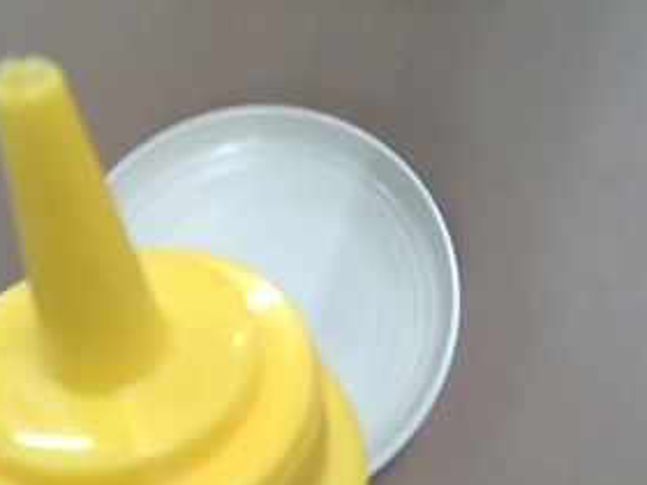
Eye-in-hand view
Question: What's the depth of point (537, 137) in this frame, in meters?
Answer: Maybe 0.444m.

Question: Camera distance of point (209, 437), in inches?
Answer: I'd say 3.2in.

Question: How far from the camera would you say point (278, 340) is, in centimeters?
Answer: Its depth is about 9.2cm.

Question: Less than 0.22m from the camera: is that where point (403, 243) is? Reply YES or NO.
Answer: NO.

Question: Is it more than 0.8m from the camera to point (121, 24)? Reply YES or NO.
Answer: NO.

